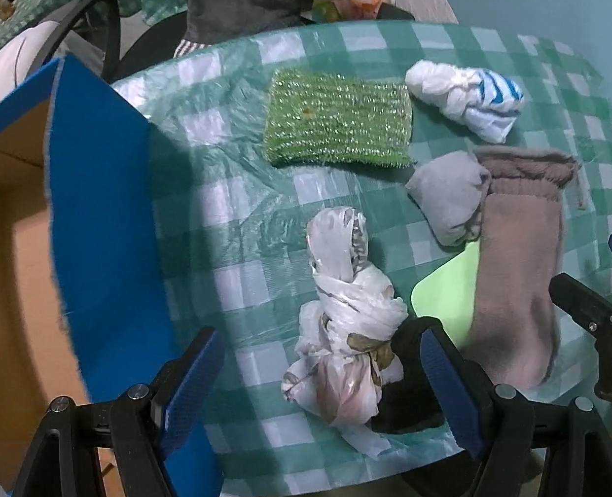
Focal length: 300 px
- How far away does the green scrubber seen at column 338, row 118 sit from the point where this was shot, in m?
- 0.192 metres
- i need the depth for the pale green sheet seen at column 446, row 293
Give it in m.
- 0.202 metres
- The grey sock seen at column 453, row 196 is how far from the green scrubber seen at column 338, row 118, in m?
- 0.093 metres
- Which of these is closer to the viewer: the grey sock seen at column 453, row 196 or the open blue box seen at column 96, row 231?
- the open blue box
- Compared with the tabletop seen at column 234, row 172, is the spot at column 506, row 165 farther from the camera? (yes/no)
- no
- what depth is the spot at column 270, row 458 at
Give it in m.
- 0.201 metres
